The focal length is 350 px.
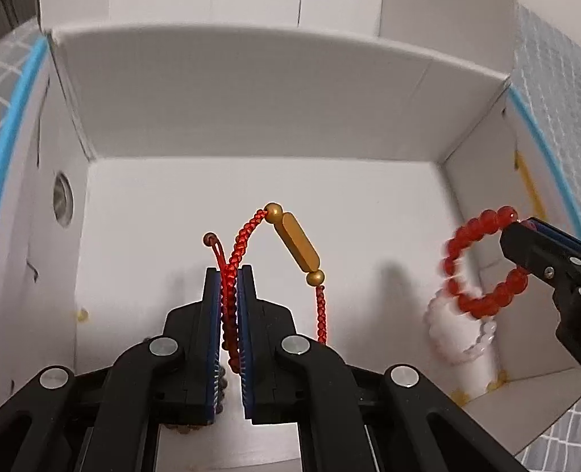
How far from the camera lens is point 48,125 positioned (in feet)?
0.464

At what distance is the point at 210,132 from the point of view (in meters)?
0.229

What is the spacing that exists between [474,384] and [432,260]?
0.111 metres

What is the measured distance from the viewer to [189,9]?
314mm

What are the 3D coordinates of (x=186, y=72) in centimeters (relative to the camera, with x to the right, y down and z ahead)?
(-5.7, -9.2, 17.6)

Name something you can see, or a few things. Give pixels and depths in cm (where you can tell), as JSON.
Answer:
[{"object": "white bead bracelet", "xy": [464, 332]}, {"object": "open white box", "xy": [258, 96], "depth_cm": 20.7}, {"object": "red bead bracelet", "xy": [480, 261]}, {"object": "gold bar", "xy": [299, 247], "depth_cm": 13.7}]

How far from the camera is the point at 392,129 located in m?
0.264

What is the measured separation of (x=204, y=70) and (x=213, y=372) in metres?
0.166

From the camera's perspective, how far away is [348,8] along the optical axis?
0.370 m

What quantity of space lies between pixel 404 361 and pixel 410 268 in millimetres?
73

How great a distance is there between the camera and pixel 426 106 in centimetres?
24.3

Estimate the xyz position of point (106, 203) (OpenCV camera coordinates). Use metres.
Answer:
(-0.127, -0.021, 0.219)

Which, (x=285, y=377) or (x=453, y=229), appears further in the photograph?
(x=453, y=229)

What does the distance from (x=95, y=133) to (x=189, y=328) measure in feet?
0.598

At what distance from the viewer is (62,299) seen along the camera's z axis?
167 mm

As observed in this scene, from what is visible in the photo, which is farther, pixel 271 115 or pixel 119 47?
pixel 271 115

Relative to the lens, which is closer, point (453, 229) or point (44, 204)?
point (44, 204)

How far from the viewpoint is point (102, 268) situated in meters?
0.202
